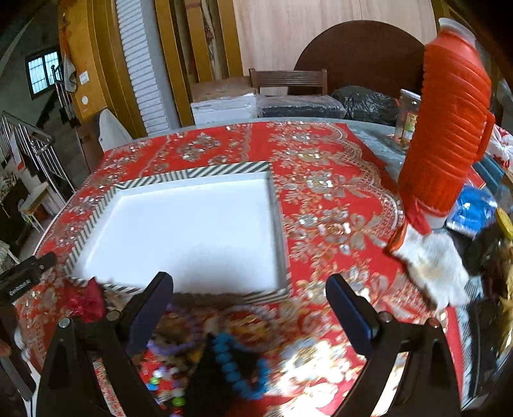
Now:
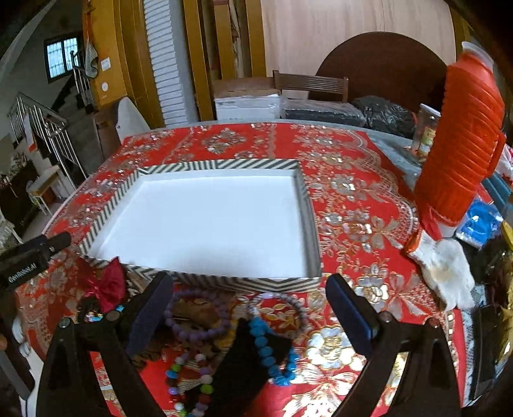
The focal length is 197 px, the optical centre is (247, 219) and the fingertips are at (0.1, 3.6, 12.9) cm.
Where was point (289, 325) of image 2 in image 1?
[260, 338]
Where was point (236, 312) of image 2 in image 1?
[207, 325]
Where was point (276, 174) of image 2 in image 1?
[248, 178]
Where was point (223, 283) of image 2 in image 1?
[193, 298]
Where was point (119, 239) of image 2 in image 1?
[100, 256]
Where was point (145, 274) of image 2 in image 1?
[121, 292]
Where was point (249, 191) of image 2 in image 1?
[221, 199]
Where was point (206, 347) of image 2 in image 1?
[178, 361]
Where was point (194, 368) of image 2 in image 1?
[170, 380]
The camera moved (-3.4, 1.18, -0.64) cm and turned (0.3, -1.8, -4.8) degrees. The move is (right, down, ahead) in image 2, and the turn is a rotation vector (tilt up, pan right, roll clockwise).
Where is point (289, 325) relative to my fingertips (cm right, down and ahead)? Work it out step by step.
Match in image 1: (260, 338)
Lens distortion: too large to triangulate
Depth ≈ 17.5 cm
Right of the camera ≈ 4.3 cm
Down from the camera ≈ 10.7 cm
Offset = (right, down, depth) - fingertips = (4.3, 10.7, 17.5) - (0.1, 3.6, 12.9) = (4.2, 7.1, 4.6) cm
Between the fingers? no
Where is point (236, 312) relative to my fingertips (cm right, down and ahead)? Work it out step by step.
Match in image 1: (207, 325)
Lens distortion: too large to triangulate
Depth ≈ 19.0 cm
Right of the camera ≈ -1.2 cm
Down from the camera ≈ 9.7 cm
Offset = (right, down, depth) - fingertips = (-1.2, 9.7, 19.0) - (0.1, 3.6, 12.9) = (-1.3, 6.1, 6.1) cm
Between the fingers? no
